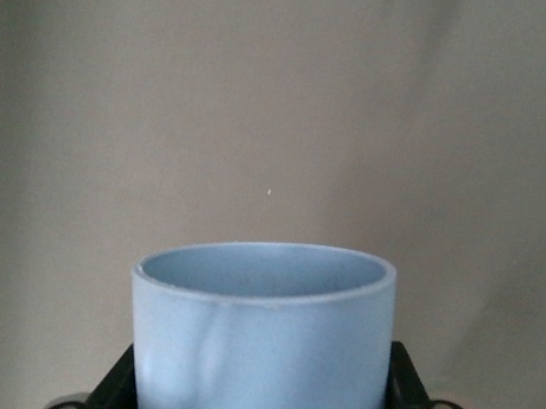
whether the spot at pixel (327, 389) is farther from the viewer than the spot at pixel (285, 168)
[a] No
[b] Yes
Answer: [a]
What margin of depth does the spot at pixel (331, 107) have over the spot at pixel (121, 369)?
[a] 39.2 cm
[b] 139.9 cm
[c] 59.9 cm
[d] 91.5 cm
Answer: [a]
Check: the spot at pixel (8, 108) nearer than 90 cm to camera?
[a] No
[b] Yes
Answer: [b]
How far from the camera would you say the spot at pixel (533, 216) is?
[a] 129.1 cm
[b] 58.3 cm
[c] 86.8 cm
[d] 39.2 cm
Answer: [b]
need distance the spot at pixel (533, 216) to the spot at pixel (327, 389)
[a] 122.8 cm
[b] 56.9 cm
Answer: [b]
the camera and the spot at pixel (198, 289) less than 14 cm apart?
[a] Yes
[b] No
Answer: [b]
